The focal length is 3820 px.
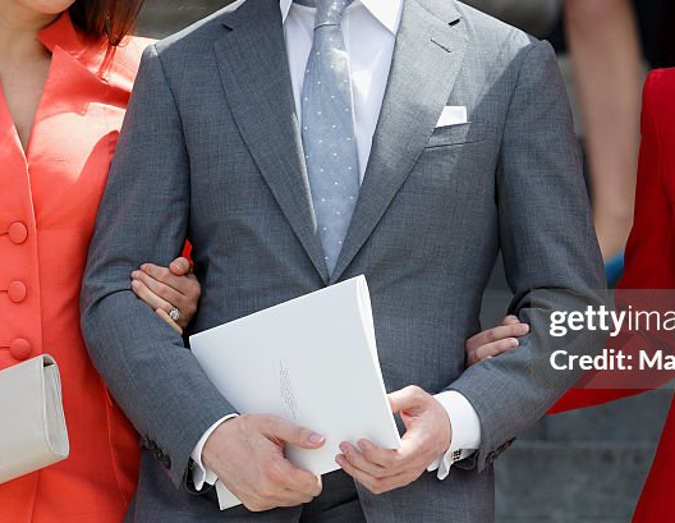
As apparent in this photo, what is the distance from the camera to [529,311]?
259 inches

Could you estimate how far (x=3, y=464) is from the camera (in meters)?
6.48

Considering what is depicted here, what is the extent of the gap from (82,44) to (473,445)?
4.98 ft

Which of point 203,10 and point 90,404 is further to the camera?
point 203,10

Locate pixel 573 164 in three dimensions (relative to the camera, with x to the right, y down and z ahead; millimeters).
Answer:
(417, -172, 6738)

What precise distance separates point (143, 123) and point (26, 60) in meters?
0.69

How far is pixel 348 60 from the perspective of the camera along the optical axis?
6.85 meters

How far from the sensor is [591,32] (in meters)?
11.0

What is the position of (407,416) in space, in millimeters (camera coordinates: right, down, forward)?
(114, 252, 6237)

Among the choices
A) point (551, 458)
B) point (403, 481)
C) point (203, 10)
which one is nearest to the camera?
point (403, 481)

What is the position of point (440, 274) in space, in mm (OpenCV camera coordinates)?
(179, 22, 6637)

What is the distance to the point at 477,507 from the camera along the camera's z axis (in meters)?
6.56

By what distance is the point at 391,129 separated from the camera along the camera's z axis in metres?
6.60

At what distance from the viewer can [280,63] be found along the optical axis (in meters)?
6.82

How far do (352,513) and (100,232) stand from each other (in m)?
0.74

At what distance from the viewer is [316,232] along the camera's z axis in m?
6.56

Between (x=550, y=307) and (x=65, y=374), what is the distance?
96cm

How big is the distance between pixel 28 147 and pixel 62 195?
0.45ft

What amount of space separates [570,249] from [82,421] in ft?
3.21

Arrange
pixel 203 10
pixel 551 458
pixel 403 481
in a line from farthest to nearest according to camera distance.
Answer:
pixel 203 10 > pixel 551 458 > pixel 403 481

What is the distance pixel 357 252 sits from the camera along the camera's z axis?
21.3 feet

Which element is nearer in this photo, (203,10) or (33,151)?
(33,151)

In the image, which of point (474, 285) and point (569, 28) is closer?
point (474, 285)
